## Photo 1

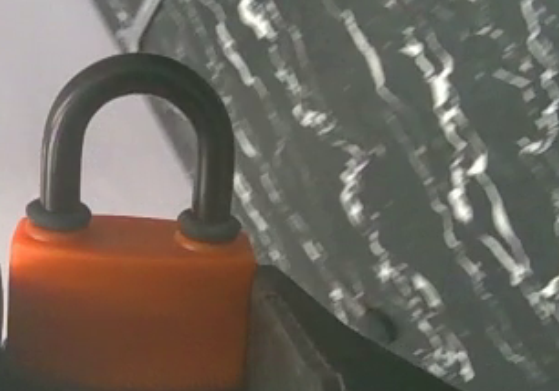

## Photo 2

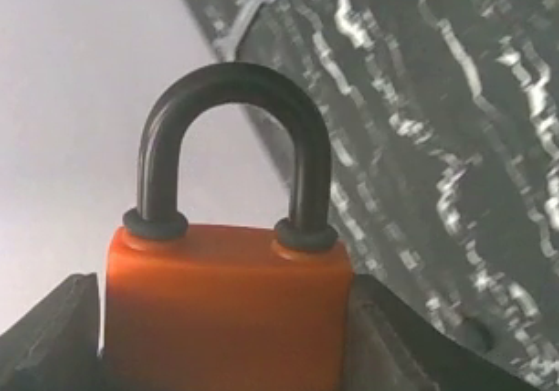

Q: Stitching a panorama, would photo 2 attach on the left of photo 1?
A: Yes
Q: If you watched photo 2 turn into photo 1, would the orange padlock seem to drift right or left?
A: Left
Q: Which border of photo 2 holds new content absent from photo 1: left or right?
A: Left
